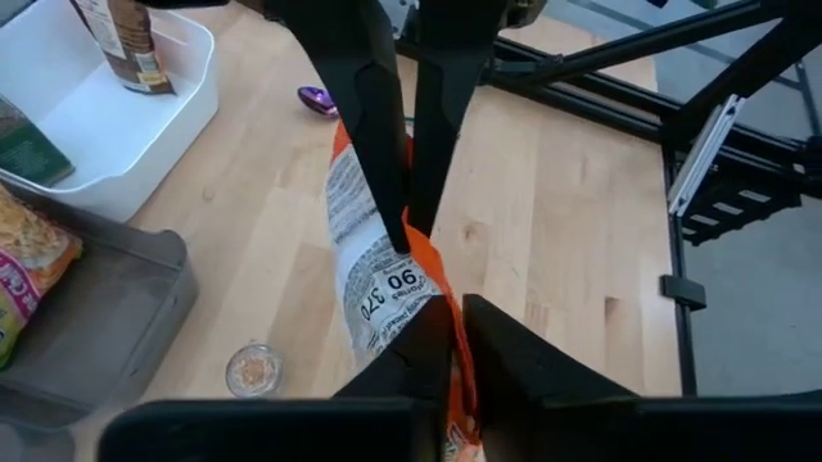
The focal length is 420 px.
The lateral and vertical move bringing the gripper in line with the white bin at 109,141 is 12.0 in to the left and 0.2 in up.
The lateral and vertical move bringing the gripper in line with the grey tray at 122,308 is 9.9 in to the left and 4.6 in down.
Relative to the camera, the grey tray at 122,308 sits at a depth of 13.4 in.
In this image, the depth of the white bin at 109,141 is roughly 15.5 in.
